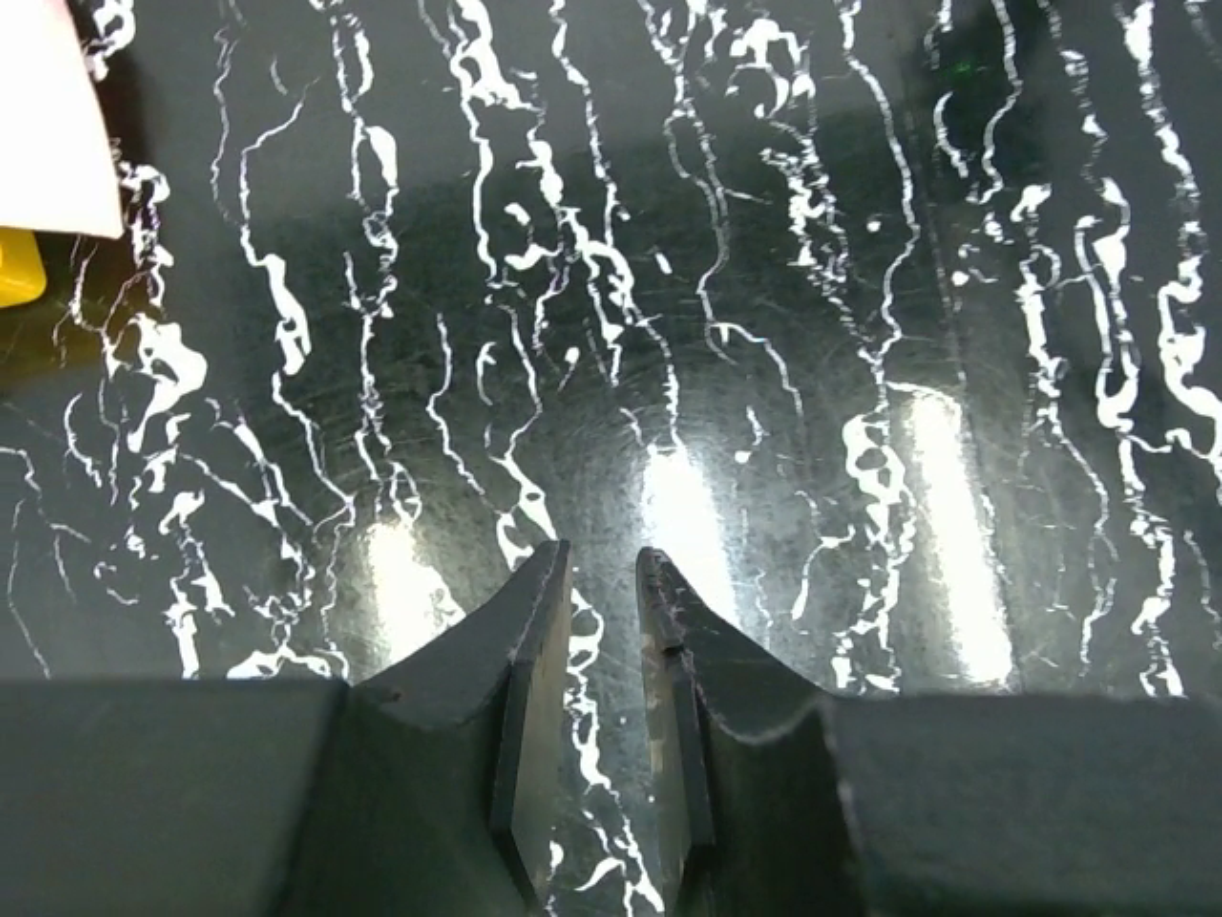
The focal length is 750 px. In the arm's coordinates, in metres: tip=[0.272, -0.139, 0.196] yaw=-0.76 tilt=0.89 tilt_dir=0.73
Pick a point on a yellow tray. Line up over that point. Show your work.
Yellow tray: at (23, 277)
Where the gripper would land: (565, 518)
Gap right in the picture ≈ -0.220 m
Gap up in the picture ≈ 0.097 m
Picture right, in the arm's axes = (cos(yaw), sin(yaw)) = (cos(-0.76), sin(-0.76)) = (0.725, -0.689)
Picture up, in the arm's axes = (-sin(yaw), cos(yaw)) = (0.689, 0.725)
Move = gap right × picture right + gap up × picture up = -0.220 × (0.725, -0.689) + 0.097 × (0.689, 0.725) = (-0.093, 0.222) m
Goal = tip + move = (0.272, -0.139) + (-0.093, 0.222) = (0.179, 0.083) m
Length of the move = √((-0.093)² + 0.222²) = 0.241 m
Already lined up (within 0.02 m)? 0.241 ≥ 0.02, so no
